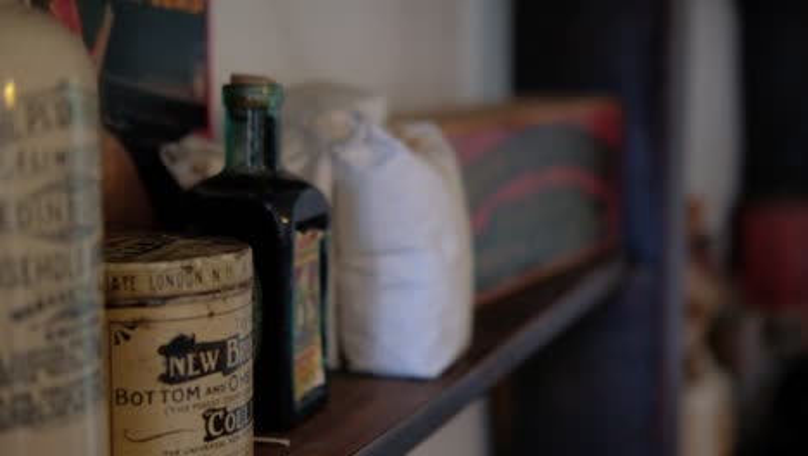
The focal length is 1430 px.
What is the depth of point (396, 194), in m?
0.898
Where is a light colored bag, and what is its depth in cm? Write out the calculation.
Pixel: (377, 228)
Opposite edges: (294, 87), (449, 363)
Size in pixels = √((449 − 294)² + (363 − 87)²) = 317 px
Real size ≈ 20.2 cm
Depth = focal length × real size / size in pixels = 1430 × 20.2 / 317 = 91.1 cm
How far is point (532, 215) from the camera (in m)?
1.280
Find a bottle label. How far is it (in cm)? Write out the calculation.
Pixel: (308, 315)
Opposite edges: (299, 403), (311, 230)
Size in pixels = √((311 − 299)² + (403 − 230)²) = 173 px
Real size ≈ 10.0 cm
Depth = focal length × real size / size in pixels = 1430 × 10.0 / 173 = 82.7 cm
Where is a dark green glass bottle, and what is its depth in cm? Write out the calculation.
Pixel: (277, 253)
Opposite edges: (242, 76), (301, 418)
Size in pixels = √((301 − 242)² + (418 − 76)²) = 347 px
Real size ≈ 19.4 cm
Depth = focal length × real size / size in pixels = 1430 × 19.4 / 347 = 79.9 cm
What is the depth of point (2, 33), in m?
0.607
